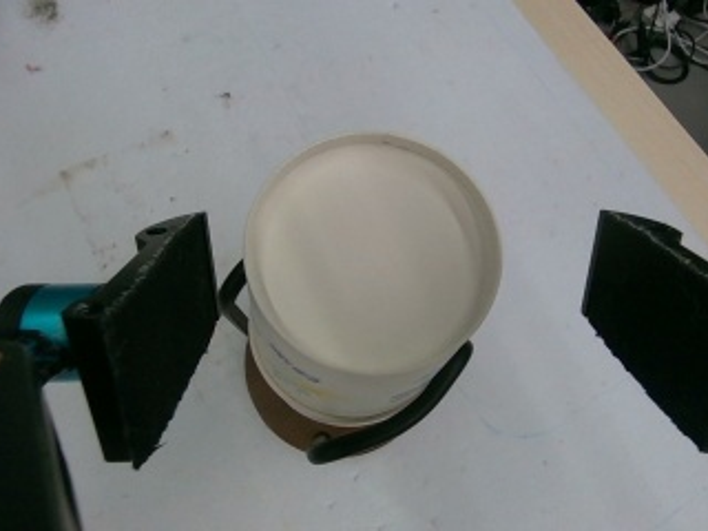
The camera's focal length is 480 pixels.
Q1. Distance of the surface at (410, 408) from the lens?
[A] 152 millimeters [B] 303 millimeters
A1. [A] 152 millimeters

Q2. What's the camera's distance to the top cup near (370, 266)?
[A] 25 millimeters [B] 102 millimeters [C] 12 millimeters [D] 50 millimeters
A2. [B] 102 millimeters

Q3. Compare the depth of the surface at (304, 472) and the surface at (536, 142); which is closer to the camera?
[A] the surface at (304, 472) [B] the surface at (536, 142)
A3. [A] the surface at (304, 472)

Q4. depth from camera for the surface at (204, 439)
[A] 265 millimeters [B] 126 millimeters
A4. [A] 265 millimeters

Q5. Say whether the surface at (494, 69) is located less than 800 millimeters from the camera that shot this.
[A] Yes [B] No
A5. [A] Yes

Q6. Depth estimate for the surface at (40, 127), please.
[A] 657 millimeters [B] 325 millimeters
A6. [B] 325 millimeters

Q7. How far does the top cup near (370, 266) sit from the surface at (304, 472)?
[A] 872 millimeters [B] 198 millimeters [C] 415 millimeters [D] 1829 millimeters
A7. [B] 198 millimeters

Q8. Find the depth of the surface at (105, 142).
[A] 323 millimeters [B] 153 millimeters [C] 72 millimeters [D] 683 millimeters
A8. [A] 323 millimeters

